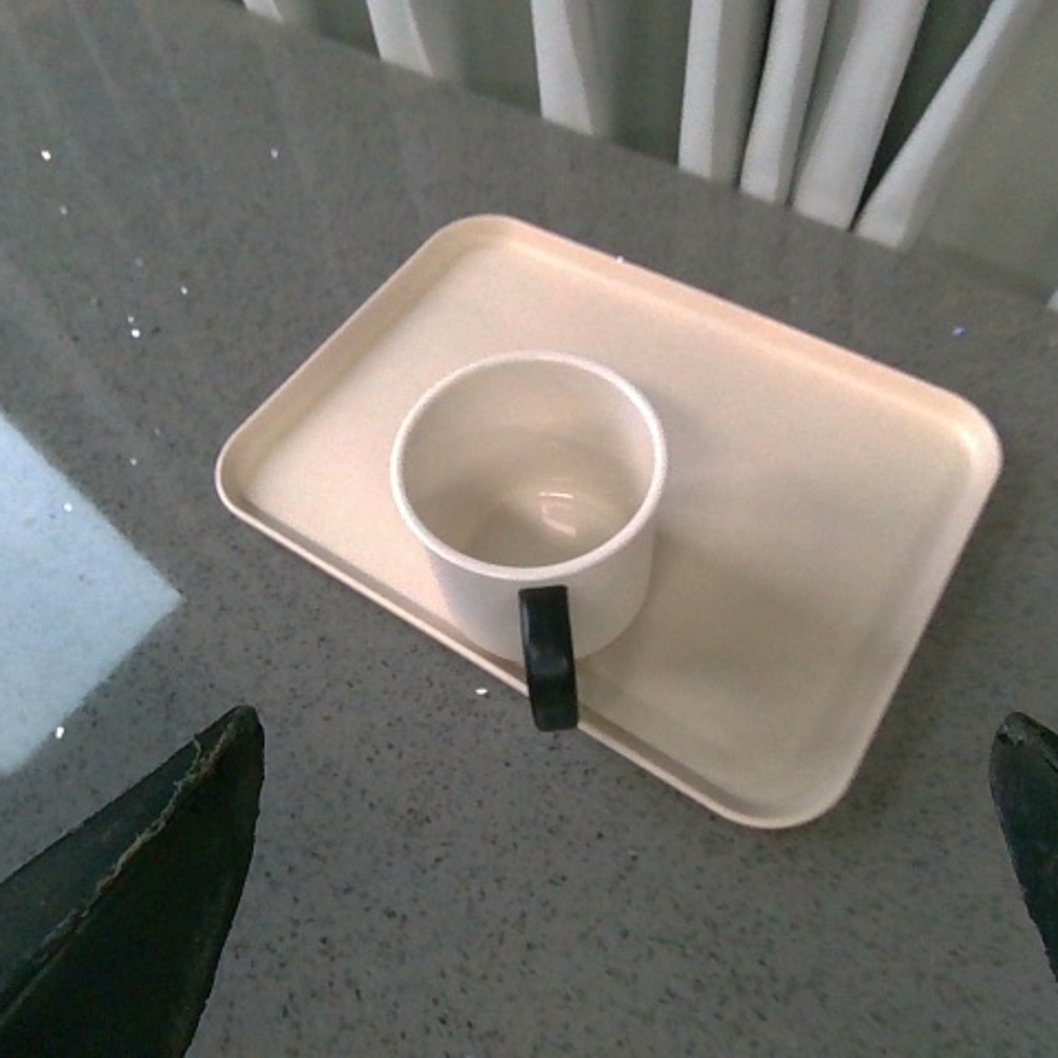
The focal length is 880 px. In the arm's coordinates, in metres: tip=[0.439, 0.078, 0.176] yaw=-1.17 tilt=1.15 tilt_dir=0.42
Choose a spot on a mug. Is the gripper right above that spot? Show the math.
Mug: pixel (527, 463)
Where the gripper would land: (593, 1016)
Gap right in the picture ≈ -0.025 m
Gap up in the picture ≈ 0.193 m
Picture right, in the arm's axes = (cos(yaw), sin(yaw)) = (cos(-1.17), sin(-1.17)) = (0.390, -0.921)
Picture up, in the arm's axes = (-sin(yaw), cos(yaw)) = (0.921, 0.390)
Move = gap right × picture right + gap up × picture up = -0.025 × (0.390, -0.921) + 0.193 × (0.921, 0.390) = (0.168, 0.098) m
Goal = tip + move = (0.439, 0.078) + (0.168, 0.098) = (0.607, 0.176) m
Distance to move = √(0.168² + 0.098²) = 0.194 m
Lined up (within 0.02 m)? 0.194 ≥ 0.02, so no
